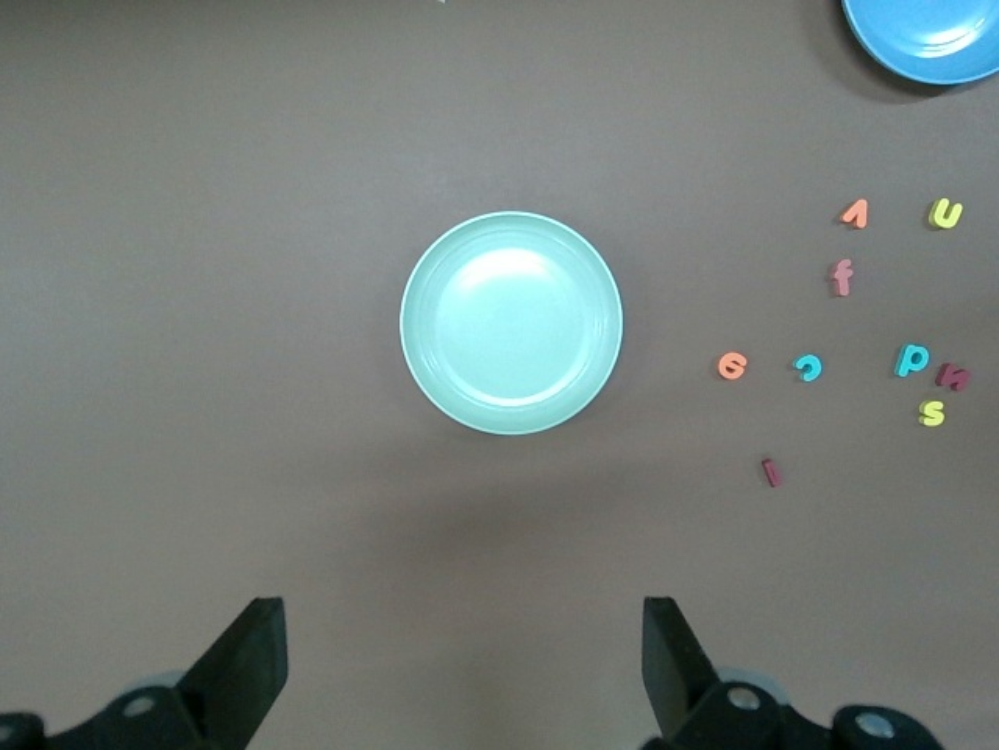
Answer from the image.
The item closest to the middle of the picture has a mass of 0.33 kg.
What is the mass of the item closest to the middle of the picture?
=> Its mass is 0.33 kg.
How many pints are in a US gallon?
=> Eight pints
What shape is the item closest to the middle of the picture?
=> It is round.
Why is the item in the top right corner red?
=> It isn't red; it's blue.
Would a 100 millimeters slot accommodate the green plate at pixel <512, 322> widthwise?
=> no
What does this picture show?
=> A gripper's two black fingers are seen over a grey surface with a pale green plate, part of a blue plate and some small colourful letter-shaped pieces.
